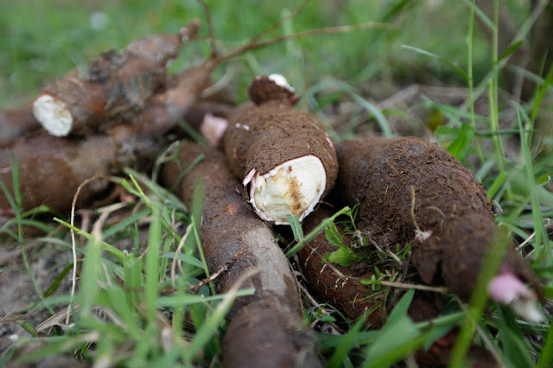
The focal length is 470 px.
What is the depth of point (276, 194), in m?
0.327
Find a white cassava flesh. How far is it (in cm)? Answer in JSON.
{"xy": [287, 189], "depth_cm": 32.7}
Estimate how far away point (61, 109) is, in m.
0.432
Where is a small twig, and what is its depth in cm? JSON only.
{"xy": [298, 35], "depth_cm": 53.2}
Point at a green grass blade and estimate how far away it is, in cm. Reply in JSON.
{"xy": [153, 265], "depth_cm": 26.0}
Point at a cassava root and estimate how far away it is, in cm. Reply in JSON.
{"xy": [428, 213], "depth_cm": 29.3}
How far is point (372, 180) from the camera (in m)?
0.340
